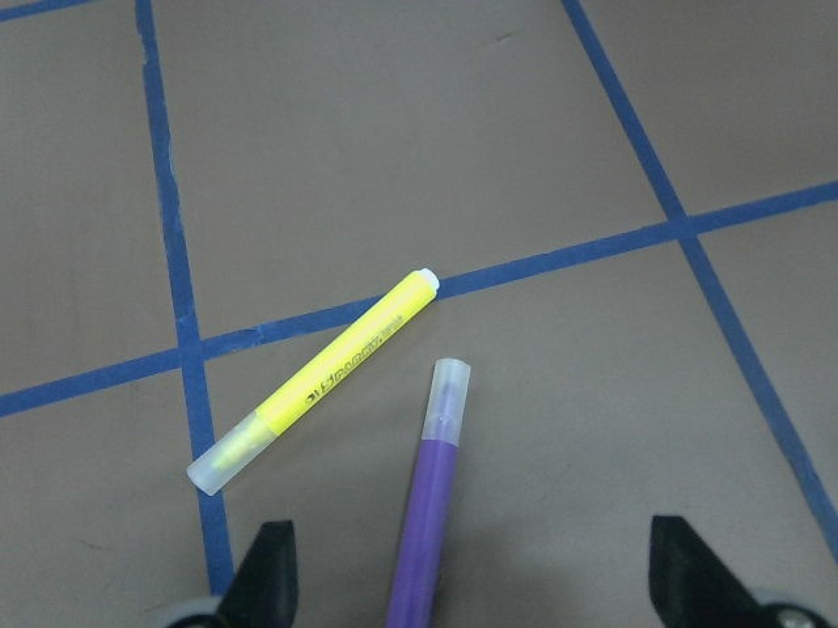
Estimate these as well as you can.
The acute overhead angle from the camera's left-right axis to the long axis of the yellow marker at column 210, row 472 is 42 degrees.
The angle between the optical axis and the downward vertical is 22 degrees.
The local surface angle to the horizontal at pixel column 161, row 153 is 0 degrees.
